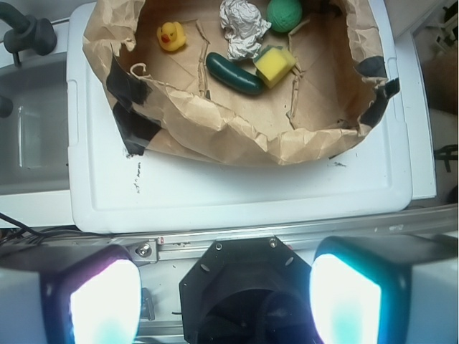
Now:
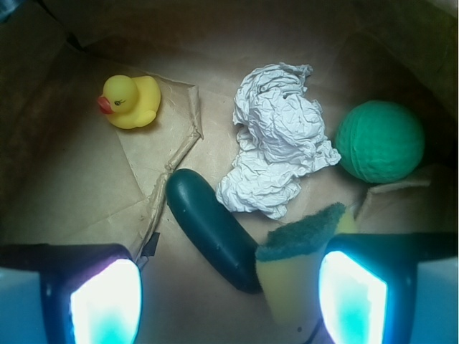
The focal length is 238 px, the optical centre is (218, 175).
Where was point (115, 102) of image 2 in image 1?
[170, 34]
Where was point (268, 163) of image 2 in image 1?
[243, 39]
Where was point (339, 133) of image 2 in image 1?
[267, 14]
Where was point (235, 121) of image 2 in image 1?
[223, 26]
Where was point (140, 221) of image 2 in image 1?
[199, 86]
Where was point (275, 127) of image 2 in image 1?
[241, 18]
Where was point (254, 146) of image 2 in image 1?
[235, 34]
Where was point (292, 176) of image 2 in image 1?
[255, 37]
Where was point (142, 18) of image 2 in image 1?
out of view
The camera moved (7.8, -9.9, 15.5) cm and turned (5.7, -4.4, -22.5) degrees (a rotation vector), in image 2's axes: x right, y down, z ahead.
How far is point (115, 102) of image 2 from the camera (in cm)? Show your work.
Same point in image 1: (170, 34)
Lens distortion: too large to triangulate
Depth: about 12.0 cm
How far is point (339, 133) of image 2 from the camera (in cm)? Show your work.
Same point in image 1: (267, 14)
Lens distortion: too large to triangulate
Depth: about 11.6 cm
